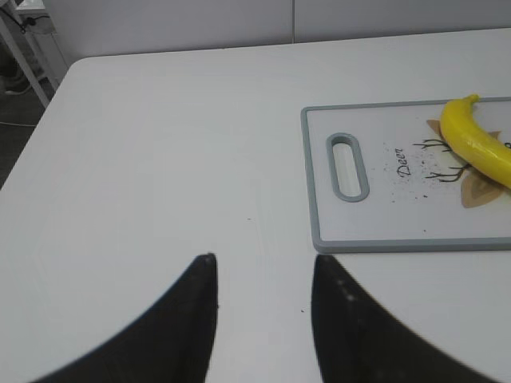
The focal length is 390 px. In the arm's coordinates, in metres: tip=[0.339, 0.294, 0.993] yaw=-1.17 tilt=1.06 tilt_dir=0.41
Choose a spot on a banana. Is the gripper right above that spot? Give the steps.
Banana: at (469, 141)
Going straight down, the gripper lands: below the picture
Offset right in the picture: about 0.226 m
Offset up in the picture: about 0.264 m
Picture right, in the arm's axes = (cos(yaw), sin(yaw)) = (cos(-1.17), sin(-1.17)) = (0.390, -0.921)
Picture up, in the arm's axes = (-sin(yaw), cos(yaw)) = (0.921, 0.390)
Move = offset right * picture right + offset up * picture up = 0.226 * (0.390, -0.921) + 0.264 * (0.921, 0.390) = (0.331, -0.105) m
Goal = tip + move = (0.339, 0.294) + (0.331, -0.105) = (0.670, 0.189) m
Distance to move = sqrt(0.331^2 + (-0.105)^2) = 0.347 m
Lined up (within 0.02 m)? 0.347 >= 0.02, so no
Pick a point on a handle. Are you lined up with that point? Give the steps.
Handle: at (336, 139)
Going straight down, the gripper lands: below the picture
Offset right in the picture: about 0.091 m
Offset up in the picture: about 0.310 m
Picture right, in the arm's axes = (cos(yaw), sin(yaw)) = (cos(-1.17), sin(-1.17)) = (0.390, -0.921)
Picture up, in the arm's axes = (-sin(yaw), cos(yaw)) = (0.921, 0.390)
Move = offset right * picture right + offset up * picture up = 0.091 * (0.390, -0.921) + 0.310 * (0.921, 0.390) = (0.321, 0.037) m
Goal = tip + move = (0.339, 0.294) + (0.321, 0.037) = (0.660, 0.331) m
Distance to move = sqrt(0.321^2 + 0.037^2) = 0.323 m
Lined up (within 0.02 m)? 0.323 >= 0.02, so no
